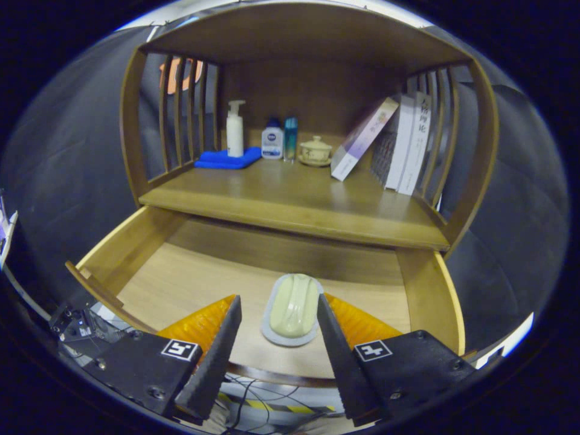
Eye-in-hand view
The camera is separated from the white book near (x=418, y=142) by 296 mm.
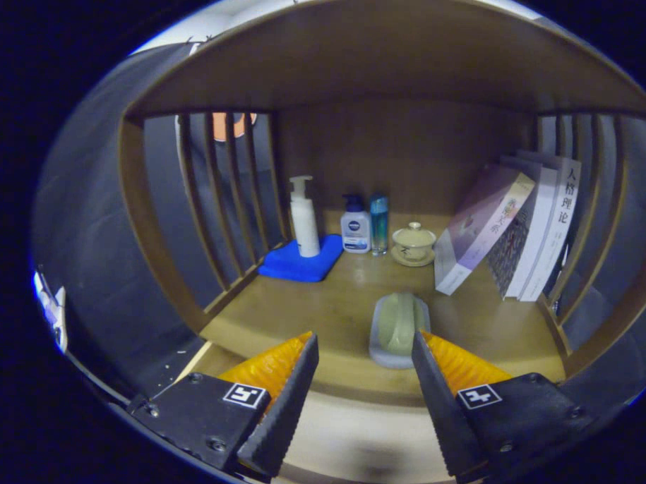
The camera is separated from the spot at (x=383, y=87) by 258 mm.
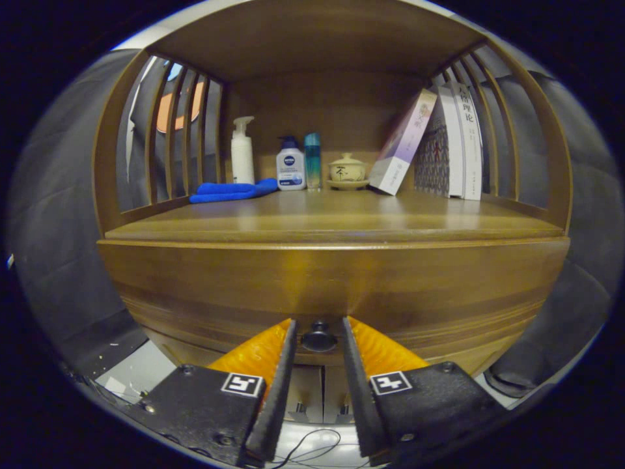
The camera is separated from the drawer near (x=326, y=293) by 130 mm.
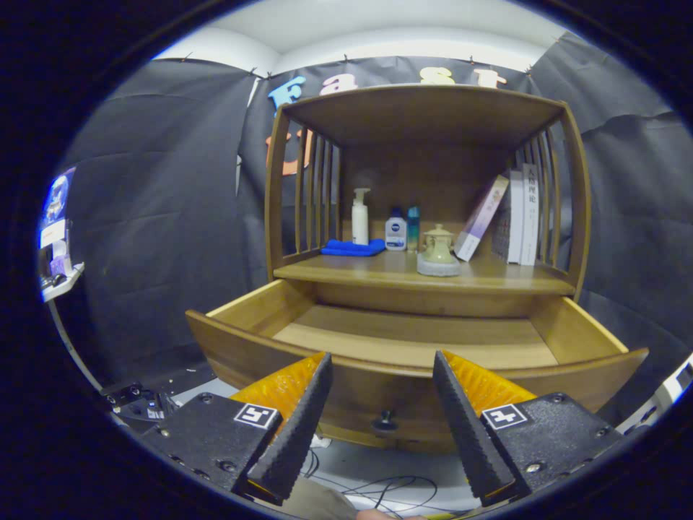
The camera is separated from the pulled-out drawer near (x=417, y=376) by 131 mm.
